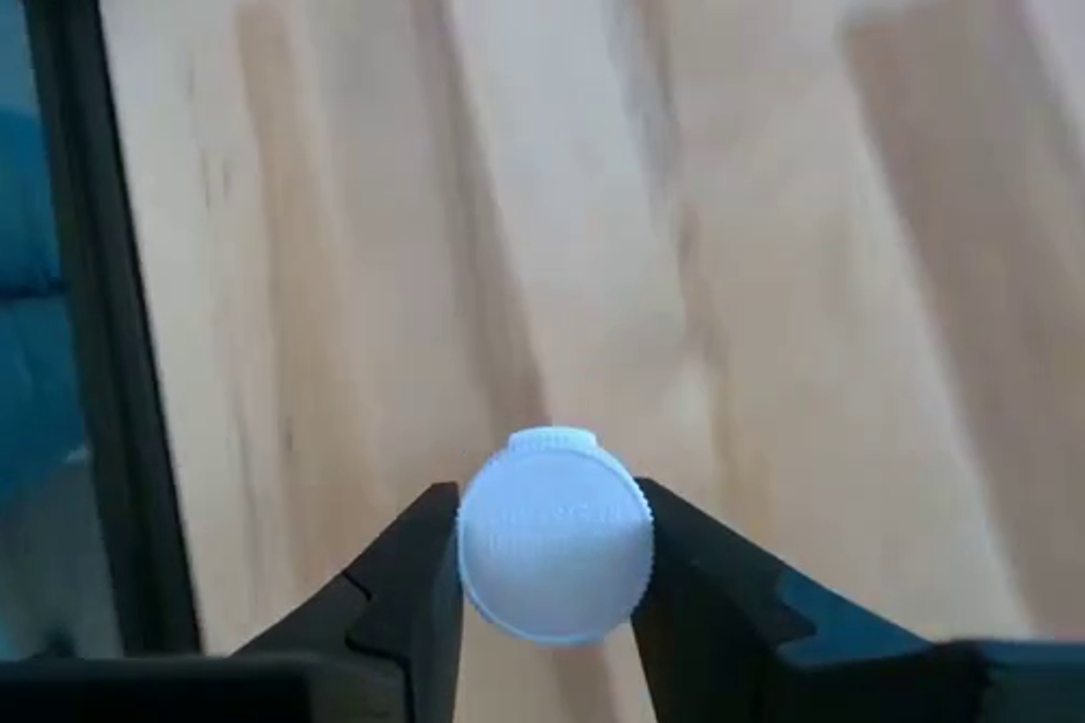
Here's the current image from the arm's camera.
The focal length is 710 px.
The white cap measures 24 mm across.
